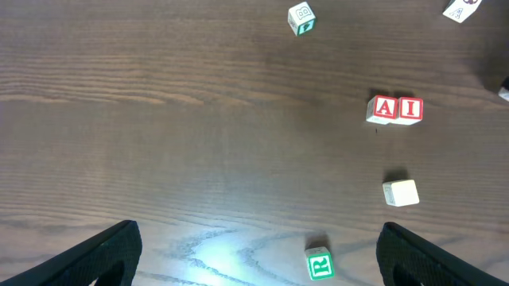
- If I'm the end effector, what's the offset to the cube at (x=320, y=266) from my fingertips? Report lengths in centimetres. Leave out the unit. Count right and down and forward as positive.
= 8.0, 20.4, 14.7
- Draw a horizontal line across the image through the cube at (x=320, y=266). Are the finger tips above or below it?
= above
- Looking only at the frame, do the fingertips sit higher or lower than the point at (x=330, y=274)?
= higher
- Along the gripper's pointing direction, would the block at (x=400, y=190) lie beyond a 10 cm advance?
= yes
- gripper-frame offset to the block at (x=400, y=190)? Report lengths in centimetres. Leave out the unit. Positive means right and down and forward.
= 18.4, 12.6, 19.8
